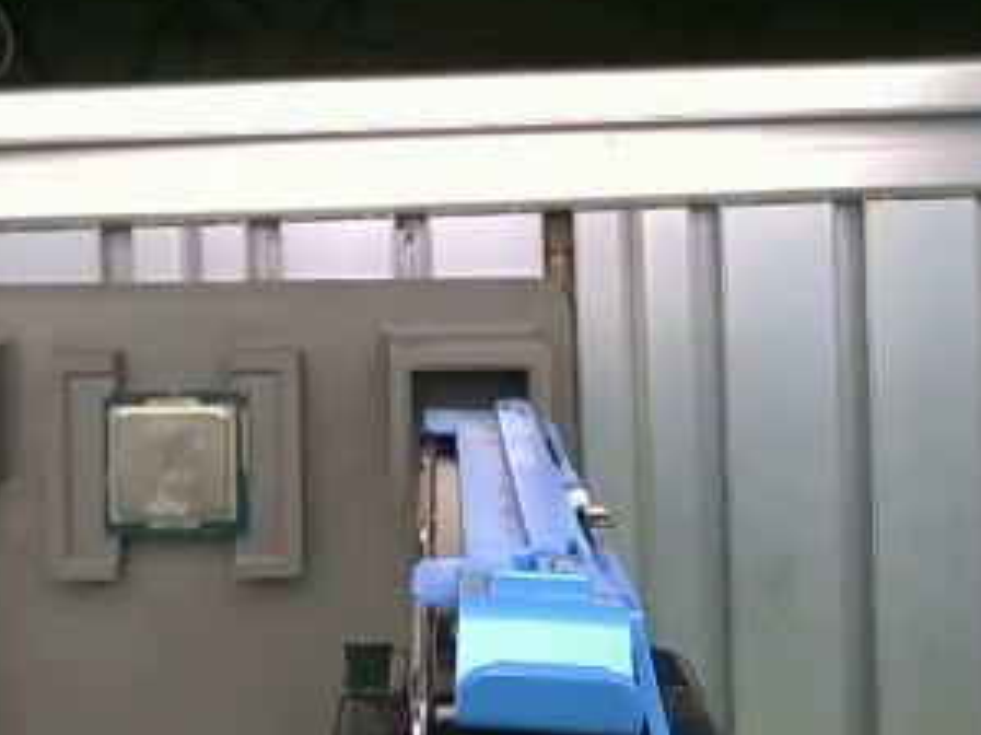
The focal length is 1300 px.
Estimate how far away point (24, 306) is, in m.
0.342
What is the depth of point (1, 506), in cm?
34.1
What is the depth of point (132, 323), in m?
0.342
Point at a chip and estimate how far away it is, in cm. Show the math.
Location: (175, 467)
Edges: (177, 395), (177, 536)
Size in pixels = 536 - 395 = 141 px
True size ≈ 3.6 cm
Depth = focal length × true size / size in pixels = 1300 × 3.6 / 141 = 33.2 cm
